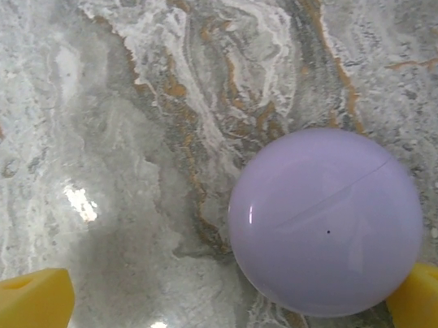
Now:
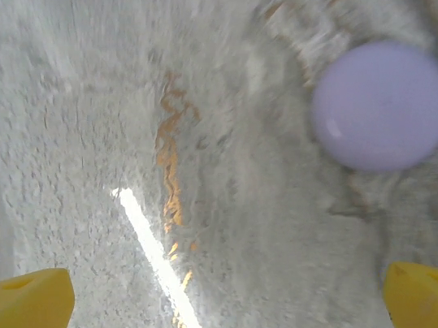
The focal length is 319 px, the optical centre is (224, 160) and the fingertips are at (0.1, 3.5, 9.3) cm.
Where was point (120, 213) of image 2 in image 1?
out of view
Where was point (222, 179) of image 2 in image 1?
[38, 216]
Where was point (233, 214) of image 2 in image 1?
[56, 262]
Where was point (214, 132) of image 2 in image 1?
[22, 154]
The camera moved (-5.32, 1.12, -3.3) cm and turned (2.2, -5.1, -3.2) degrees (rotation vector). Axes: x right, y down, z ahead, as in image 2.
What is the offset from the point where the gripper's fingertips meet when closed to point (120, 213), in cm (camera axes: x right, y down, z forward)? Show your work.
Match in image 1: out of view, so can't triangulate
Depth ~ 15.2 cm
Right of the camera = (x - centre x) * depth / focal length = (120 - 224) * 15.2 / 319 = -5.0 cm
Down from the camera = (y - centre y) * depth / focal length = (213 - 160) * 15.2 / 319 = 2.5 cm
Offset = (right, down, depth) - fingertips = (-5.0, 2.5, 15.2) - (0.1, 3.5, 9.3) = (-5.1, -1.0, 5.9) cm
Is that point where the fingertips would close? no
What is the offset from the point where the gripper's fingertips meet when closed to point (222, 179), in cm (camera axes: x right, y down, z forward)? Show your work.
Match in image 1: (38, 216)
Lens distortion: small
With the camera's turn undone = (38, 216) rotated by (-2.2, 5.1, 3.2) degrees = (70, 216)
Parallax in x = 70 - 222 = -152 px
Pixels from centre = 70 - 224 = -154 px
Depth = (focal length * move right - pixels from centre * move ahead) / parallax = (319 * (-5.32) - (-154) * (-3.3)) / (-152) = (-1697.08 - 508.2) / (-152) = -2205.28 / (-152) = 14.5 cm
Right of the camera = (x - centre x) * depth / focal length = (222 - 224) * 14.5 / 319 = -0.1 cm
Down from the camera = (y - centre y) * depth / focal length = (179 - 160) * 14.5 / 319 = 0.9 cm
Offset = (right, down, depth) - fingertips = (-0.1, 0.9, 14.5) - (0.1, 3.5, 9.3) = (-0.2, -2.6, 5.2) cm
Is that point where the fingertips would close? no
